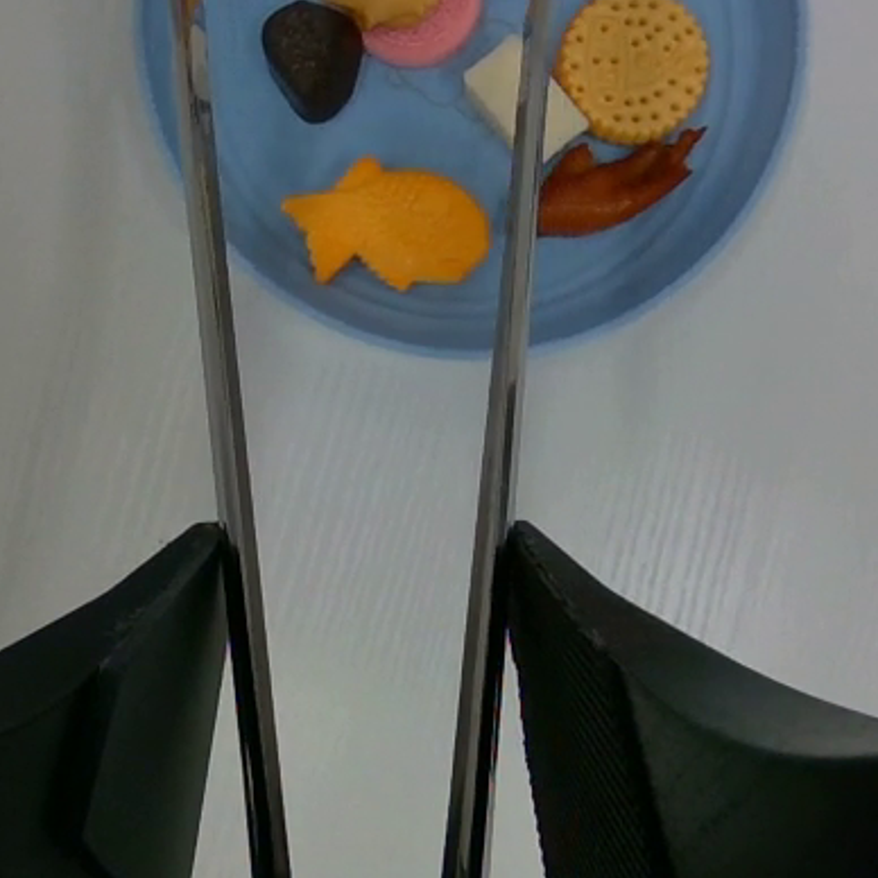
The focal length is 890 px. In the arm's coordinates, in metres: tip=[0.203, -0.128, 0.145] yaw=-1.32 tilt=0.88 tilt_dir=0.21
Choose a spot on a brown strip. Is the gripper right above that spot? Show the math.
Brown strip: at (614, 182)
Where the gripper would land: (346, 496)
Error right in the image ≈ 0.082 m
Error up in the image ≈ 0.097 m
Image right, in the arm's axes = (cos(yaw), sin(yaw)) = (cos(-1.32), sin(-1.32)) = (0.248, -0.969)
Image up, in the arm's axes = (-sin(yaw), cos(yaw)) = (0.969, 0.248)
Move = error right · image right + error up · image up = 0.082 · (0.248, -0.969) + 0.097 · (0.969, 0.248) = (0.114, -0.055) m
Target = tip + move = (0.203, -0.128) + (0.114, -0.055) = (0.317, -0.183) m
Length of the move = √(0.114² + (-0.055)²) = 0.127 m
Lined up (within 0.02 m)? 0.127 ≥ 0.02, so no
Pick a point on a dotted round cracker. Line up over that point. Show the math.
Dotted round cracker: at (632, 59)
Where the gripper would land: (346, 496)
Error right in the image ≈ 0.087 m
Error up in the image ≈ 0.136 m
Image right, in the arm's axes = (cos(yaw), sin(yaw)) = (cos(-1.32), sin(-1.32)) = (0.248, -0.969)
Image up, in the arm's axes = (-sin(yaw), cos(yaw)) = (0.969, 0.248)
Move = error right · image right + error up · image up = 0.087 · (0.248, -0.969) + 0.136 · (0.969, 0.248) = (0.153, -0.051) m
Target = tip + move = (0.203, -0.128) + (0.153, -0.051) = (0.356, -0.179) m
Length of the move = √(0.153² + (-0.051)²) = 0.161 m
Lined up already (within 0.02 m)? 0.161 ≥ 0.02, so no
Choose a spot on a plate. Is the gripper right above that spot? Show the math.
Plate: at (732, 182)
Where the gripper would land: (346, 496)
Error right in the image ≈ 0.119 m
Error up in the image ≈ 0.098 m
Image right, in the arm's axes = (cos(yaw), sin(yaw)) = (cos(-1.32), sin(-1.32)) = (0.248, -0.969)
Image up, in the arm's axes = (-sin(yaw), cos(yaw)) = (0.969, 0.248)
Move = error right · image right + error up · image up = 0.119 · (0.248, -0.969) + 0.098 · (0.969, 0.248) = (0.124, -0.091) m
Target = tip + move = (0.203, -0.128) + (0.124, -0.091) = (0.327, -0.219) m
Length of the move = √(0.124² + (-0.091)²) = 0.154 m
Lined up (within 0.02 m)? 0.154 ≥ 0.02, so no
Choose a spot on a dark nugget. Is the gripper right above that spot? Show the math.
Dark nugget: at (308, 55)
Where the gripper would land: (346, 496)
Error right in the image ≈ -0.012 m
Error up in the image ≈ 0.132 m
Image right, in the arm's axes = (cos(yaw), sin(yaw)) = (cos(-1.32), sin(-1.32)) = (0.248, -0.969)
Image up, in the arm's axes = (-sin(yaw), cos(yaw)) = (0.969, 0.248)
Move = error right · image right + error up · image up = -0.012 · (0.248, -0.969) + 0.132 · (0.969, 0.248) = (0.125, 0.044) m
Target = tip + move = (0.203, -0.128) + (0.125, 0.044) = (0.328, -0.084) m
Length of the move = √(0.125² + 0.044²) = 0.133 m
Lined up (within 0.02 m)? 0.133 ≥ 0.02, so no
